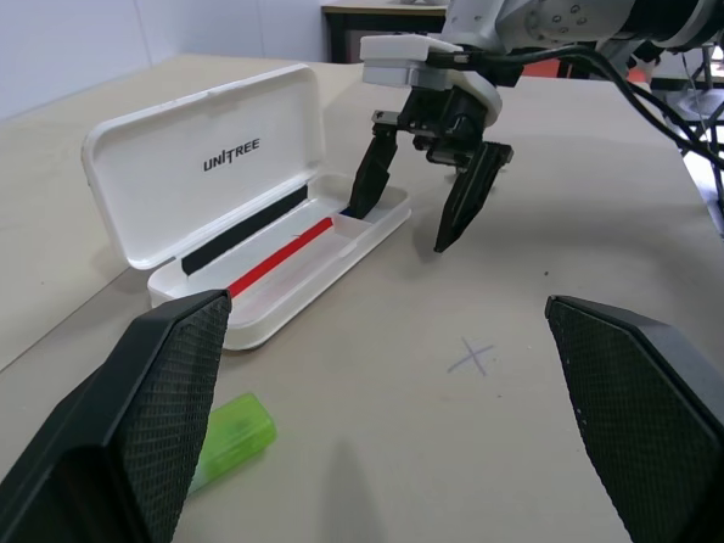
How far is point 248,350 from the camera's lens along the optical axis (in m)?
0.265

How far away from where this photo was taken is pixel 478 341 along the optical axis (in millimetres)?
270

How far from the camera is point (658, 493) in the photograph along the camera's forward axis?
0.067 meters

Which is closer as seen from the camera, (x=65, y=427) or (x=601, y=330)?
(x=65, y=427)

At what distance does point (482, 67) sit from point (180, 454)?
284 mm

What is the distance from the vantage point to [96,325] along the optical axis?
0.943 feet

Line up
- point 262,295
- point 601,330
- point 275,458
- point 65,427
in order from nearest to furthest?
1. point 65,427
2. point 601,330
3. point 275,458
4. point 262,295

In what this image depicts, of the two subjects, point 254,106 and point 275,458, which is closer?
point 275,458

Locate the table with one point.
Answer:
(649, 203)

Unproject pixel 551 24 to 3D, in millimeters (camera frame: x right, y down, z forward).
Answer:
(119, -155, 301)

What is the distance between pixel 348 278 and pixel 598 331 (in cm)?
24.3

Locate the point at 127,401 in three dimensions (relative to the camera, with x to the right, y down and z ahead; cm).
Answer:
(-3.0, 1.6, 6.0)

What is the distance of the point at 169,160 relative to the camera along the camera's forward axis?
0.920ft

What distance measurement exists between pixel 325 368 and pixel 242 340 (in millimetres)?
47

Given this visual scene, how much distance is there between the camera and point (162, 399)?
0.224 feet

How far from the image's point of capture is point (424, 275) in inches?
12.82

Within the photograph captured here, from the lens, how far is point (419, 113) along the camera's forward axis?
31.9cm

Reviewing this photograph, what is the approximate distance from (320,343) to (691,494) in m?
0.217

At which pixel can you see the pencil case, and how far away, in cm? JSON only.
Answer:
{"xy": [217, 167], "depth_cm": 31.3}
